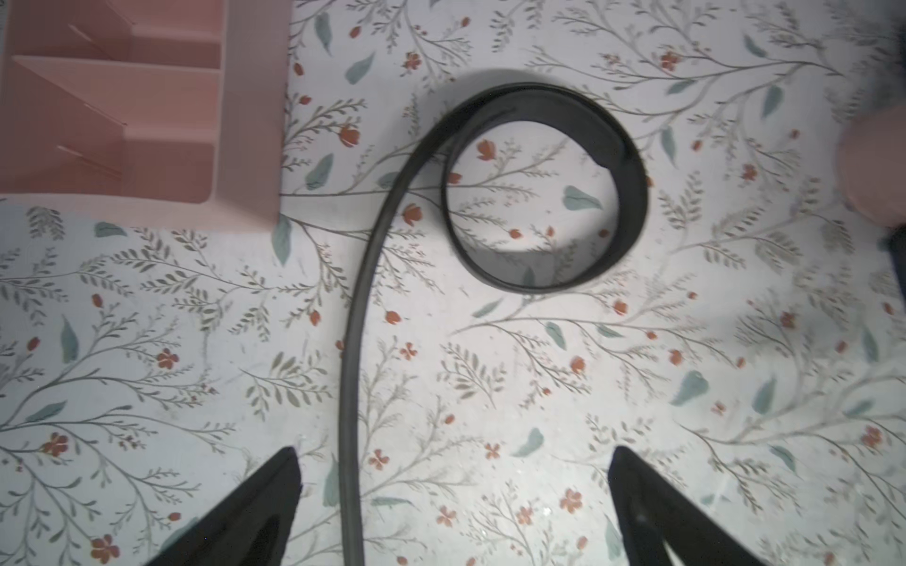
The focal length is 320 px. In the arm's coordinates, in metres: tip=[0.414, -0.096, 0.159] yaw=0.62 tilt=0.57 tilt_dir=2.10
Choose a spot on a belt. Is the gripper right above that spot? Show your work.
Belt: at (539, 103)
Going straight down, the gripper lands at: (442, 376)
Error right in the picture ≈ 0.069 m
Error up in the picture ≈ 0.184 m
Picture right, in the arm's axes = (cos(yaw), sin(yaw)) = (cos(0.62), sin(0.62)) = (0.814, 0.581)
Picture up, in the arm's axes = (-sin(yaw), cos(yaw)) = (-0.581, 0.814)
Move = error right × picture right + error up × picture up = 0.069 × (0.814, 0.581) + 0.184 × (-0.581, 0.814) = (-0.051, 0.190) m
Goal = tip + move = (0.414, -0.096) + (-0.051, 0.190) = (0.363, 0.094) m
Distance to move = √((-0.051)² + 0.190²) = 0.197 m
Lined up (within 0.02 m)? 0.197 ≥ 0.02, so no
